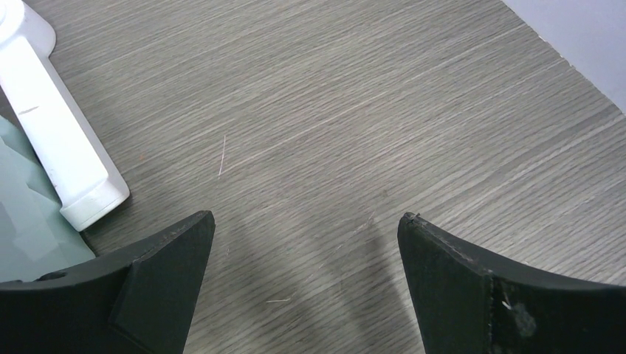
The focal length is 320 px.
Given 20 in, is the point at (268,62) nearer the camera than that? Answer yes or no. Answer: yes
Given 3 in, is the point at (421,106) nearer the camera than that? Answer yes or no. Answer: no
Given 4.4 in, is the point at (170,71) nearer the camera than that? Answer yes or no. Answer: no
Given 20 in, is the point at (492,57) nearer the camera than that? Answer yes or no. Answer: yes
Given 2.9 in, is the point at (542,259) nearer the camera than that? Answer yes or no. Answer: no
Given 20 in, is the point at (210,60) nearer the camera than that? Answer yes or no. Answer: yes
